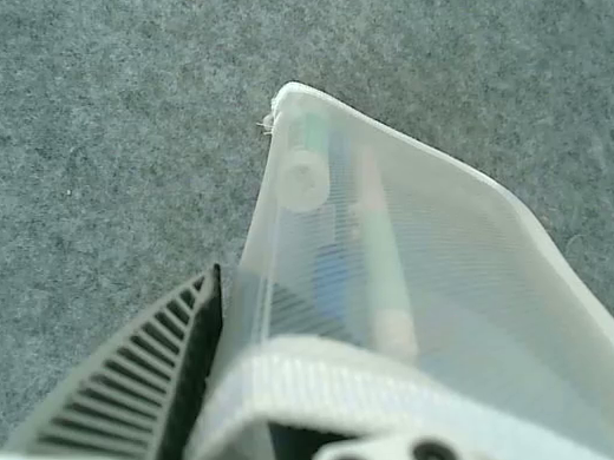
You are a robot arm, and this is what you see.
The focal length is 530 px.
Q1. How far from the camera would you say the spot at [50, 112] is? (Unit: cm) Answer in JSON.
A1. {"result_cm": 23.3}

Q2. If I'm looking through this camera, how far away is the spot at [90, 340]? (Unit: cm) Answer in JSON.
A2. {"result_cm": 23.4}

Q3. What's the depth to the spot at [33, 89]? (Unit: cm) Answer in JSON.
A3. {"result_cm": 23.1}

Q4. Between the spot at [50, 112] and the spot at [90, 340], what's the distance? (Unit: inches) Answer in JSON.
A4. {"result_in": 4.1}

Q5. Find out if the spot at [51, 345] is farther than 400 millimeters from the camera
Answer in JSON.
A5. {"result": false}

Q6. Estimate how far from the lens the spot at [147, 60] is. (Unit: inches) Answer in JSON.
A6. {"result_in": 9.9}

